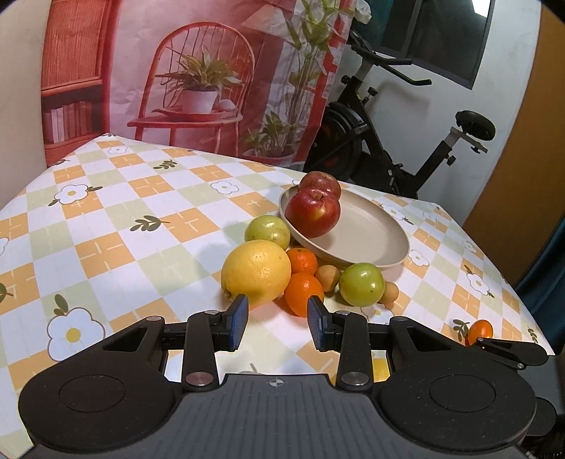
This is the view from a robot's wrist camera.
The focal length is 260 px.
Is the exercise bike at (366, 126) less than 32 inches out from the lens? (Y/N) N
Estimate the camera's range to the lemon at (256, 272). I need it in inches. 8.1 inches
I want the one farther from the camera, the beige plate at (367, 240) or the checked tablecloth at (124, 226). the beige plate
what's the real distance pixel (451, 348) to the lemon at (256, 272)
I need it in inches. 6.2 inches
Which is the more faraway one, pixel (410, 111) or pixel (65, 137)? pixel (410, 111)
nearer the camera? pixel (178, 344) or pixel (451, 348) pixel (451, 348)
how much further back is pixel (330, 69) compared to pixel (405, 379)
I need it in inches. 40.2 inches
